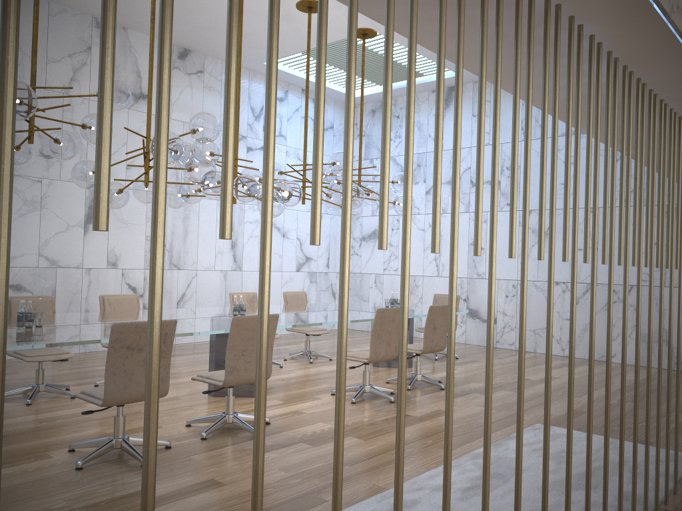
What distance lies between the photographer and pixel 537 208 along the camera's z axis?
10365mm

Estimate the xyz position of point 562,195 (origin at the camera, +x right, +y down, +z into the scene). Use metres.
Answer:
(3.78, -1.03, 10.08)

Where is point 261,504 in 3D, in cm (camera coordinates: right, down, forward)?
(-16, 49, 116)

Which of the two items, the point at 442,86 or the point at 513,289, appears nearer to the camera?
the point at 442,86

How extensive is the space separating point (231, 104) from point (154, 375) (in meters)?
0.50

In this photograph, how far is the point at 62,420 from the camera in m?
5.12

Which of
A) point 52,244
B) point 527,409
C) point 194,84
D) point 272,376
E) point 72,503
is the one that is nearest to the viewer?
point 72,503

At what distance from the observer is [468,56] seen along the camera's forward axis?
298 cm

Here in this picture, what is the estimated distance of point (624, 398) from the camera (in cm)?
295

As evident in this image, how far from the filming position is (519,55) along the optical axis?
1997 millimetres

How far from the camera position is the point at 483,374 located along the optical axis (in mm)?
7974

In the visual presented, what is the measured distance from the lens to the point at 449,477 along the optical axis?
1.69m

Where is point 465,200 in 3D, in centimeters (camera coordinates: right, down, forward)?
(239, -105, 1130)

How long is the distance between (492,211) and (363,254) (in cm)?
1104

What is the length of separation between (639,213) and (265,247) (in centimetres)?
265

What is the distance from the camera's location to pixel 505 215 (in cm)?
1075

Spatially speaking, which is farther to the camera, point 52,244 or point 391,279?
point 391,279

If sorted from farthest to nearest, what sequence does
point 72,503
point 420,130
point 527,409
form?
1. point 420,130
2. point 527,409
3. point 72,503

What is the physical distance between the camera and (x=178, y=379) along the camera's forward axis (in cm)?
700

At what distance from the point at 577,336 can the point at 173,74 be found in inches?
315

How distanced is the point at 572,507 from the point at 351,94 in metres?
3.19

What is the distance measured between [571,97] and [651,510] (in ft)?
8.69

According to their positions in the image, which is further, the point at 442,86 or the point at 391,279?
the point at 391,279
